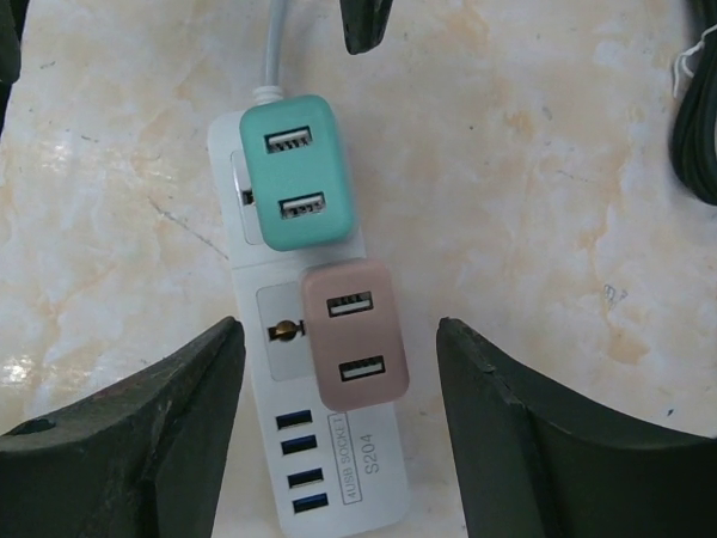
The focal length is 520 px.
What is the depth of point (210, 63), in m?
0.210
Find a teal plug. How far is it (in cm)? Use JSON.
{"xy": [294, 157], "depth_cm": 13.7}
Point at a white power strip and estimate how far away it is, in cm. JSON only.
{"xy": [347, 445], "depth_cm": 18.6}
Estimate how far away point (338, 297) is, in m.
0.140
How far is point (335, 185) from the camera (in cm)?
13.8
